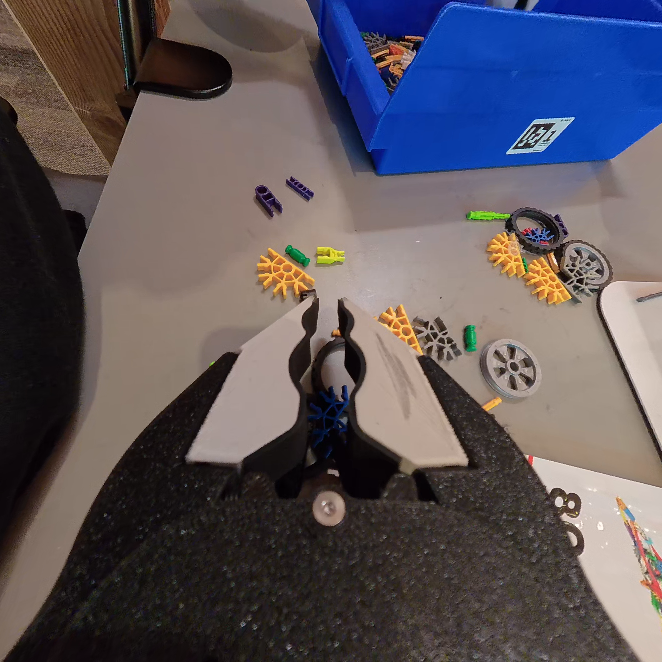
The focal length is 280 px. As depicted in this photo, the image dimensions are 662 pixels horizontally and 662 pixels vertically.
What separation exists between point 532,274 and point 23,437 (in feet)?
1.032

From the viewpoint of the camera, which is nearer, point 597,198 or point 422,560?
point 422,560

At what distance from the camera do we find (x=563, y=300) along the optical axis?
20.6 cm

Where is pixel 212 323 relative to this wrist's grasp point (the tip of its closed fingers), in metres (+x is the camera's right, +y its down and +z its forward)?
(-0.071, 0.010, 0.013)

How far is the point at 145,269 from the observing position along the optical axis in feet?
0.558

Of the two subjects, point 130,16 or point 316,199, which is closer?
point 316,199

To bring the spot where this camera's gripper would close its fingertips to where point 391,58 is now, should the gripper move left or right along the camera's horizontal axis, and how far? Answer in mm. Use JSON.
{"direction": "right", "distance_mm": 58}

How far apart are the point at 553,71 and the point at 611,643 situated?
0.859 feet

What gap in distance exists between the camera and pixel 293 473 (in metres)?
0.141

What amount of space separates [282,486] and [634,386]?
0.243m

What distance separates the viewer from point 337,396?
0.526ft

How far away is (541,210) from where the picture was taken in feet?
0.803

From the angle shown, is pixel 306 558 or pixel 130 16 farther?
pixel 130 16

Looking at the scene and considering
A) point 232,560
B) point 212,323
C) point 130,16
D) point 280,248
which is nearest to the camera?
point 232,560

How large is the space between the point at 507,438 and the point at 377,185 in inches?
8.38

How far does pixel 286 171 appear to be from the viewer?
0.706 ft

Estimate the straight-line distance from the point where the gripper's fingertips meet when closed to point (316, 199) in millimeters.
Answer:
104

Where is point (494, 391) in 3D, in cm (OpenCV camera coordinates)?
(10.5, 3.9, 17.8)

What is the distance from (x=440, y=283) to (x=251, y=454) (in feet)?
0.590

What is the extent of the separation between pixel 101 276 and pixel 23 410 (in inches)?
3.15

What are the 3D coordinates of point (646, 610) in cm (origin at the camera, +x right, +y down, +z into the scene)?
(16.2, 14.4, 14.3)

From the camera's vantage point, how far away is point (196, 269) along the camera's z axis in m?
0.176

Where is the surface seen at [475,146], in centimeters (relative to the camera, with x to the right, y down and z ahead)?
(11.4, -14.6, 21.9)

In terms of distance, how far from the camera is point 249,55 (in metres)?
0.257

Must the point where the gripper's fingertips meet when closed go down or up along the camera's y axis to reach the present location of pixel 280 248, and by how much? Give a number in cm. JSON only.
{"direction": "up", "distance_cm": 4.2}

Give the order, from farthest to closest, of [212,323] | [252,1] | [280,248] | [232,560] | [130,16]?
[252,1] → [130,16] → [280,248] → [212,323] → [232,560]

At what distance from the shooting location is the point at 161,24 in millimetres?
403
